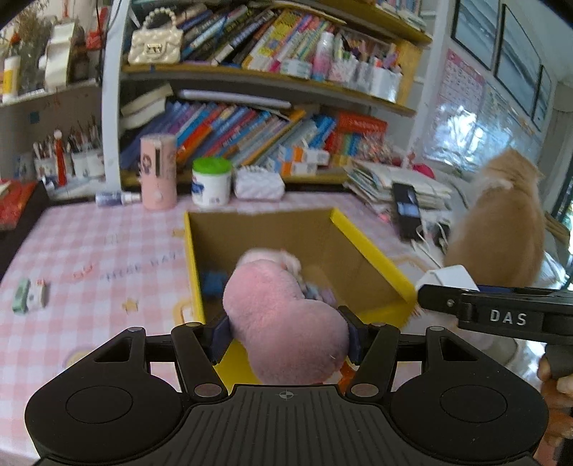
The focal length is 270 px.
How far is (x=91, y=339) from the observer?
0.861ft

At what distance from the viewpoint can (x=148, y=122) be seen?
56.4 centimetres

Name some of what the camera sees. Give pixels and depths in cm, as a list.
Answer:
- yellow box (372, 251): 34.6 cm
- pink plush (283, 323): 11.2 cm

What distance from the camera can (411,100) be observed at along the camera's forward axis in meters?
0.770

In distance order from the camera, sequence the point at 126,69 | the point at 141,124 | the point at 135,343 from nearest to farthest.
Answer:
the point at 135,343 → the point at 126,69 → the point at 141,124

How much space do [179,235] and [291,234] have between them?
0.226 meters

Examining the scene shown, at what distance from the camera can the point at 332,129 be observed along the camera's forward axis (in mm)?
793

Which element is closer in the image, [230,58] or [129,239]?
[129,239]

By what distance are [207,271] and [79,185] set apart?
1.845ft

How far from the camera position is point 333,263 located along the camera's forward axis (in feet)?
1.448

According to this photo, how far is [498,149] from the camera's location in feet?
5.098

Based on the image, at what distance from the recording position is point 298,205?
688mm

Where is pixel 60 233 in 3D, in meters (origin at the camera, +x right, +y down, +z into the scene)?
(-0.479, -0.029, 0.412)

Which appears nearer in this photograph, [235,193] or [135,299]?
[135,299]

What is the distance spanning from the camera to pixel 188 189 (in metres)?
0.632

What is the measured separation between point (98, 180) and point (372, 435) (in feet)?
2.806

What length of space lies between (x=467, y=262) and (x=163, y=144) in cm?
67.8

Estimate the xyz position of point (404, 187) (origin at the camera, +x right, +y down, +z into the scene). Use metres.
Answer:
(0.310, -0.158, 0.649)
